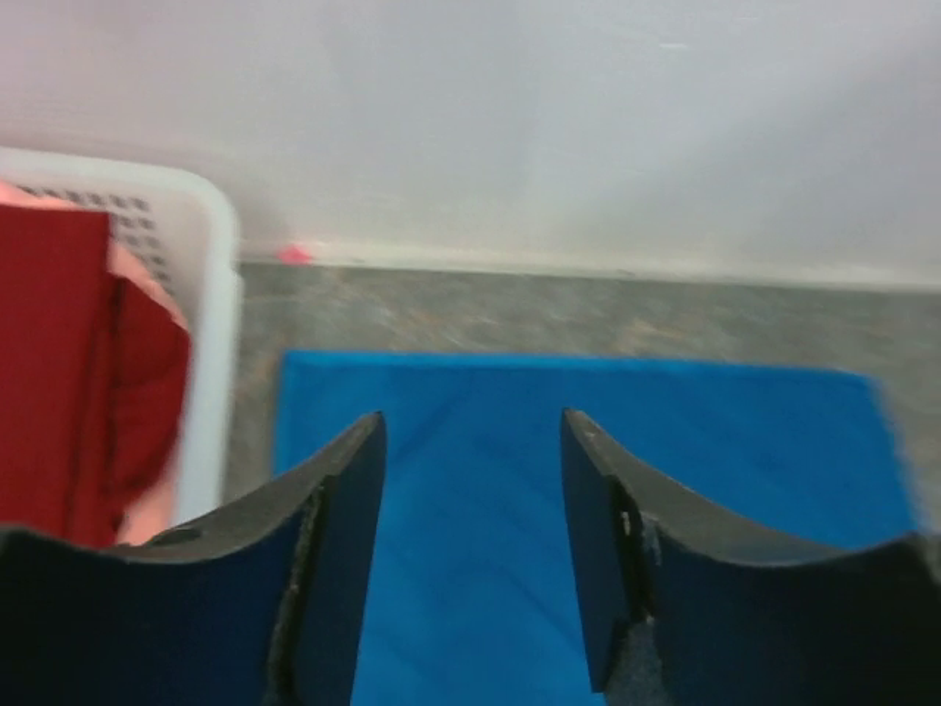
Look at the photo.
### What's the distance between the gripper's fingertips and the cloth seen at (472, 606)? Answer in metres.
0.249 m

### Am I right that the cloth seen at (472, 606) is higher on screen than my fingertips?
no

